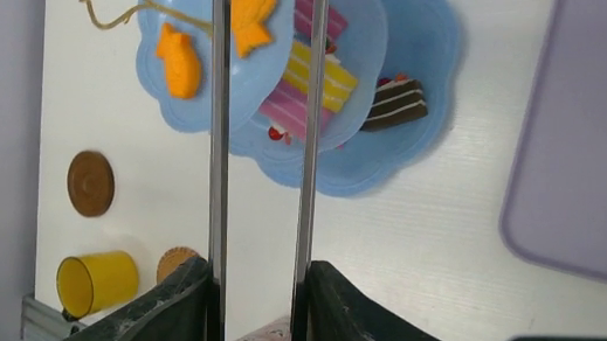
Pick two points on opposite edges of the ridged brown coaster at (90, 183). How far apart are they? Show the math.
Physical size ≈ 10.6 cm
Edge pixels: (90, 151), (90, 216)
Size in pixels = 216 − 151 = 65 px
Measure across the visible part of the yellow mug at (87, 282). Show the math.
Physical size ≈ 11.8 cm
Edge pixels: (58, 292), (136, 266)
Size in pixels = √((136 − 58)² + (292 − 266)²) = 82 px
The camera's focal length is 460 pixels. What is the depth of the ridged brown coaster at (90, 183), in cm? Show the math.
Depth = focal length × physical size ÷ size in pixels = 460 × 10.6 ÷ 65 = 75.0 cm
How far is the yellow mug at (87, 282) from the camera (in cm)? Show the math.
Depth = focal length × physical size ÷ size in pixels = 460 × 11.8 ÷ 82 = 66.2 cm
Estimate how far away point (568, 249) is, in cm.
38.9
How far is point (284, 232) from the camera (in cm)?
55.2
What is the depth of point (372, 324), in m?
0.087
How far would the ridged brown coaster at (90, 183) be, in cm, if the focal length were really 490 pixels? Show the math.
Depth = focal length × physical size ÷ size in pixels = 490 × 10.6 ÷ 65 = 79.9 cm
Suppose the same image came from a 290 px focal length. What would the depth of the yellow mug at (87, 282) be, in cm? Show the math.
Depth = focal length × physical size ÷ size in pixels = 290 × 11.8 ÷ 82 = 41.7 cm
